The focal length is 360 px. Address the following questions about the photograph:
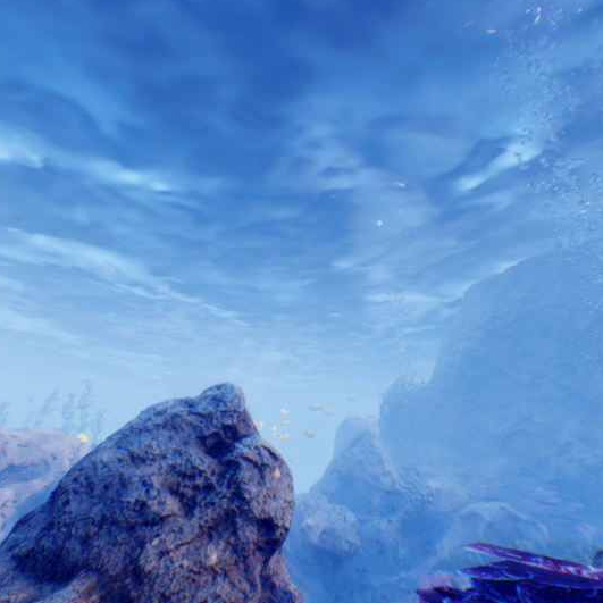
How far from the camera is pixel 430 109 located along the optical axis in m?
9.83

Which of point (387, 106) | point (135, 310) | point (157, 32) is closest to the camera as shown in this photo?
point (157, 32)

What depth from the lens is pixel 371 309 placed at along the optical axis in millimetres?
23443

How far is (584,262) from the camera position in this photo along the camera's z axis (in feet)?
50.6

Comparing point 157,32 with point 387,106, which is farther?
point 387,106

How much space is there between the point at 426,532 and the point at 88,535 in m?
15.1

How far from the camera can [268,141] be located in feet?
36.2

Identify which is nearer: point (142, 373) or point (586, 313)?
point (586, 313)

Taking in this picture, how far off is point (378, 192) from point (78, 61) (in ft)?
30.9

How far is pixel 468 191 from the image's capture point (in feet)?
41.9

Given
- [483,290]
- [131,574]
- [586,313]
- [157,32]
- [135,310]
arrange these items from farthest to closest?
[135,310] → [483,290] → [586,313] → [157,32] → [131,574]

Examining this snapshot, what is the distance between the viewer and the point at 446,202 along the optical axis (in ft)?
43.9

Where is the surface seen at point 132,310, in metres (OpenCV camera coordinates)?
(-11.92, 0.64, 25.50)

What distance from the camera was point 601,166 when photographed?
37.6ft

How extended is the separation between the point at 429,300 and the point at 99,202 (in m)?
17.7

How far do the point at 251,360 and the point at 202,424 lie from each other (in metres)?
35.0

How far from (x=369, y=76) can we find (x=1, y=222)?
16325 mm

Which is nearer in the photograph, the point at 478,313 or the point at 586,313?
the point at 586,313

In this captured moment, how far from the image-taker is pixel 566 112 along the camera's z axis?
32.1 ft

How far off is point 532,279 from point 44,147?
19773 millimetres

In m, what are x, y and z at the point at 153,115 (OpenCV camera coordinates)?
(-4.21, -5.31, 10.33)

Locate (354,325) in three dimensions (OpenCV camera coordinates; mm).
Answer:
(3873, 1733, 26452)

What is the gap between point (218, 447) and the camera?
3.77 metres
